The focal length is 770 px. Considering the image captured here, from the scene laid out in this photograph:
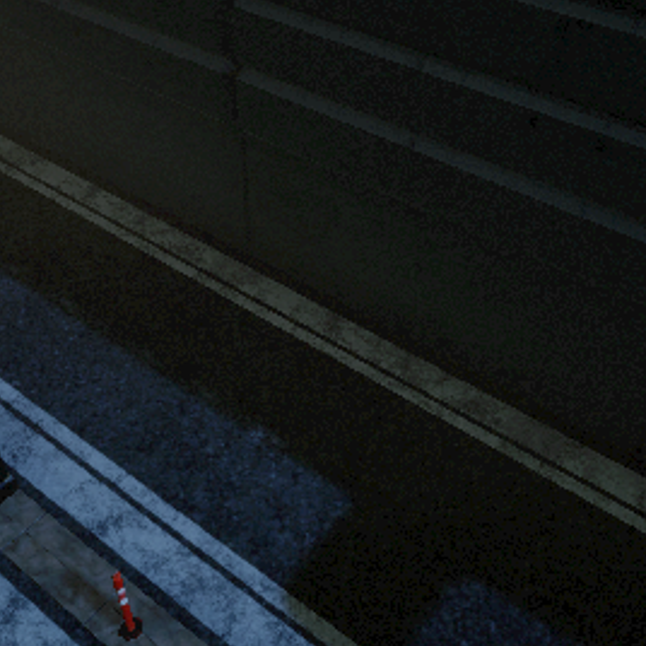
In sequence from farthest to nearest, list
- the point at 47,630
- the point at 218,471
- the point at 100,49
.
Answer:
the point at 100,49
the point at 218,471
the point at 47,630

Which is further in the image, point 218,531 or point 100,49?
point 100,49

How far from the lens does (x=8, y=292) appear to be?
10999 mm

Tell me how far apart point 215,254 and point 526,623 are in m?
6.71

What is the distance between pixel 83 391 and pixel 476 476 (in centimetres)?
483

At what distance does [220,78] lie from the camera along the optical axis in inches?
376

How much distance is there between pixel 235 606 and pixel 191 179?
20.4ft

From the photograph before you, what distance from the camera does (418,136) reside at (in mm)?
8296

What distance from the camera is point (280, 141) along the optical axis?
373 inches

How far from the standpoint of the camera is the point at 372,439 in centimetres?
922

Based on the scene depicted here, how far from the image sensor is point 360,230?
9.79 metres

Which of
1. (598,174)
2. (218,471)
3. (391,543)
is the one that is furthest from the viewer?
(218,471)

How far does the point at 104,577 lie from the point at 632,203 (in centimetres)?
624

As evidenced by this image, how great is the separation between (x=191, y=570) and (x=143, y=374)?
2.78 metres

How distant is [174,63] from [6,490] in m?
5.50

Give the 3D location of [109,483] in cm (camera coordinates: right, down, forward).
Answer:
(-230, 171, 876)

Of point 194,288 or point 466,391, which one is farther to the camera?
point 194,288

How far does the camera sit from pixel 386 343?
1038 cm

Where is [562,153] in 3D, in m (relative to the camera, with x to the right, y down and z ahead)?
(2.30, -1.64, 7.13)

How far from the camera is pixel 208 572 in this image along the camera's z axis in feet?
26.3

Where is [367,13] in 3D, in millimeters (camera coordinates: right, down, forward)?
(468, -3185, 7630)

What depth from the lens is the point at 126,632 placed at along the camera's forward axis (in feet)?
24.8

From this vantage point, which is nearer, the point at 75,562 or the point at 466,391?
the point at 75,562
